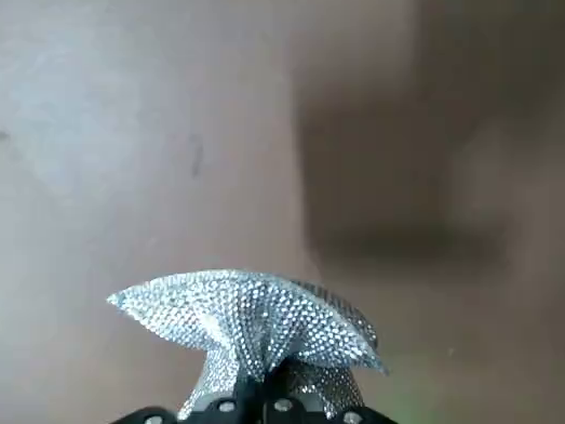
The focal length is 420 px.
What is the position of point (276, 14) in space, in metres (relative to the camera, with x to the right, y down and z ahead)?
(-0.002, -0.063, 0.135)

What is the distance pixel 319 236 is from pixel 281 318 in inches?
2.88

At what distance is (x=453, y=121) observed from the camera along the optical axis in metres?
0.152

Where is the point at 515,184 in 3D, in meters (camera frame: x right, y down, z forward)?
(0.095, -0.011, 0.168)

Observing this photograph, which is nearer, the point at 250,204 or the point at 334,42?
the point at 334,42

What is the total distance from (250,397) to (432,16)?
127 millimetres

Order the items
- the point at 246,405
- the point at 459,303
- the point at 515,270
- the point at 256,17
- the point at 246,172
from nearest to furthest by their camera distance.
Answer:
the point at 246,405 → the point at 256,17 → the point at 246,172 → the point at 515,270 → the point at 459,303

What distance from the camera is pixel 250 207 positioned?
0.627 feet

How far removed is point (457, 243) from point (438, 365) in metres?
0.115

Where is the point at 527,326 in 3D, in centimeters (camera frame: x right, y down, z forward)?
(13.8, 6.4, 23.0)

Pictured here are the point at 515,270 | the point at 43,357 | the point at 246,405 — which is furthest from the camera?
the point at 43,357

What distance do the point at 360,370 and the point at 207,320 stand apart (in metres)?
0.183

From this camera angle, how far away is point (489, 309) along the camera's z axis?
0.224 m

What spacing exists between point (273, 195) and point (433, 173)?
0.067 meters

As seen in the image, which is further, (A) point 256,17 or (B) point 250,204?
(B) point 250,204

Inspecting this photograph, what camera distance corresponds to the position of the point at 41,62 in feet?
0.512

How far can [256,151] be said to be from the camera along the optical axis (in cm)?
17.1

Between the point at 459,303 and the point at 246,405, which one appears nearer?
the point at 246,405

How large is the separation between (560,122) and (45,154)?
207mm

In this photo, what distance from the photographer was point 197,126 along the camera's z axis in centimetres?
16.6

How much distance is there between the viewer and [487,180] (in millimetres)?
168

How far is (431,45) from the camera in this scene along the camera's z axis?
136 mm

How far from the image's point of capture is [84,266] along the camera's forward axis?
23.8 centimetres
